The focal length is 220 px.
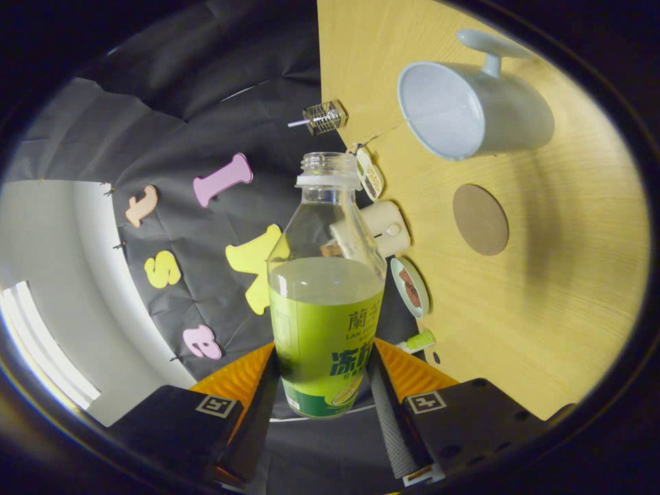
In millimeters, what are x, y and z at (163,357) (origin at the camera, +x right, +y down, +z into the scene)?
(-1126, 848, 979)

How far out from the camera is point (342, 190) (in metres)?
0.10

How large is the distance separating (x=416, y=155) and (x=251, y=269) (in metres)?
0.74

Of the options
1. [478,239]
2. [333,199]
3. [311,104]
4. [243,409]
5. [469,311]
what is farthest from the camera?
[311,104]

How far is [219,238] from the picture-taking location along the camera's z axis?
0.82 meters

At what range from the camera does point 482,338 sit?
324 millimetres

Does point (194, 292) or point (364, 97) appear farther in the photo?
point (194, 292)

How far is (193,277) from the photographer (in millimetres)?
833

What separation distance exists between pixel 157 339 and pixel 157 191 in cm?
102.8

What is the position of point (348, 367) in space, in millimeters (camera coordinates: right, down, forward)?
(10, 69, 96)

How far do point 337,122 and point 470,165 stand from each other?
1.453ft

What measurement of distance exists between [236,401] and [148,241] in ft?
3.71

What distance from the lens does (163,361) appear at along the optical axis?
38.95 inches

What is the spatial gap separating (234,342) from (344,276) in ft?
3.40

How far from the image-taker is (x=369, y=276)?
0.302 ft

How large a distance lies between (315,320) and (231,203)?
844 mm

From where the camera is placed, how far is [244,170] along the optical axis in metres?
0.78

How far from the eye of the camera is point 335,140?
74.3 centimetres

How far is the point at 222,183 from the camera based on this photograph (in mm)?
784

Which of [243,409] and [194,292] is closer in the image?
[243,409]

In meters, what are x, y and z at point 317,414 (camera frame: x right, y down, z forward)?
(-0.007, 0.128, 0.106)

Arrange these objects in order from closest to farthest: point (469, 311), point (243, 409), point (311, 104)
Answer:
point (243, 409)
point (469, 311)
point (311, 104)
